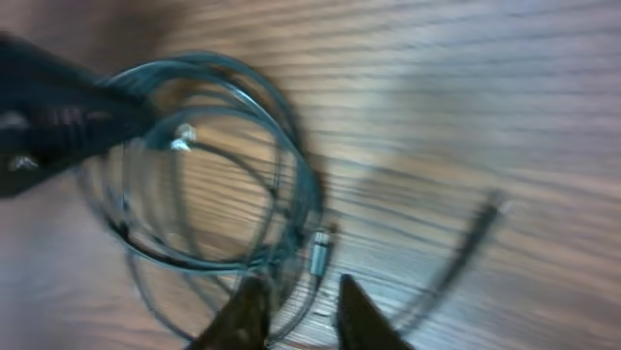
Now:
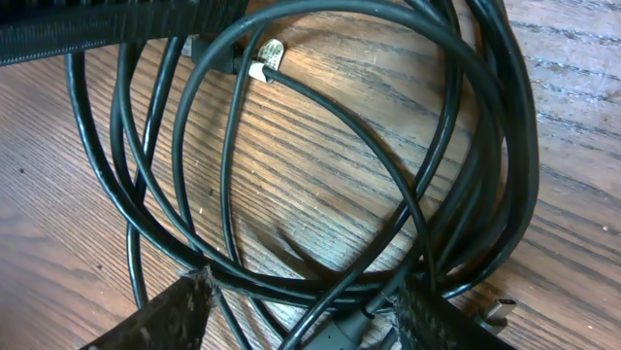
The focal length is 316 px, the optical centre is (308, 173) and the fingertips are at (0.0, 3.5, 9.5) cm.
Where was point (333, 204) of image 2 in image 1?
[240, 207]
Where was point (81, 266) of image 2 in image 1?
[105, 302]
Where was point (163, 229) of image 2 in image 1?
[153, 250]
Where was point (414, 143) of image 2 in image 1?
[268, 162]
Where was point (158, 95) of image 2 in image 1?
[126, 171]
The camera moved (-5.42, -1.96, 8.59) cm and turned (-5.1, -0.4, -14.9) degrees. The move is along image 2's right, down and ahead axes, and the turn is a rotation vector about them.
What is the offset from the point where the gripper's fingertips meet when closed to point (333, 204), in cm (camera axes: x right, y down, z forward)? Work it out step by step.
Match in image 1: (240, 207)
Lens distortion: small
Corrected for the turn = (240, 207) rotated by (5.1, 0.4, 14.9) degrees = (240, 161)
Shift in x = 240 − 333 = -93 px
Pixels from centre = 240 − 308 = -68 px
Depth = (focal length × move right − pixels from centre × move ahead) / shift = (316 × (-5.42) − (-68) × 8.59) / (-93) = (-1712.72 − (-584.12)) / (-93) = -1128.6 / (-93) = 12.1 cm
Right of the camera = (x − centre x) × depth / focal length = (333 − 308) × 12.1 / 316 = 1.0 cm
Down from the camera = (y − centre y) × depth / focal length = (204 − 173) × 12.1 / 316 = 1.2 cm
From the fingertips = (right, down, depth) − fingertips = (1.0, 1.2, 12.1) − (0.0, 3.5, 9.5) = (1.0, -2.3, 2.6) cm
Between the fingers? no
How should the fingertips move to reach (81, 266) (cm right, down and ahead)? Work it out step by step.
Match in image 1: (105, 302)
Lens distortion: small
Corrected for the turn = (105, 302) rotated by (5.1, 0.4, 14.9) degrees = (91, 216)
Shift in y = 216 − 266 = -50 px
Pixels from centre = 216 − 173 = 43 px
Depth = (focal length × move down − pixels from centre × move ahead) / shift = (316 × (-1.96) − 43 × 8.59) / (-50) = (-619.36 − 369.37) / (-50) = -988.73 / (-50) = 19.8 cm
Right of the camera ≈ -14.4 cm
Down from the camera ≈ 5.9 cm
From the fingertips = (right, down, depth) − fingertips = (-14.4, 5.9, 19.8) − (0.0, 3.5, 9.5) = (-14.4, 2.4, 10.3) cm
Between the fingers? no
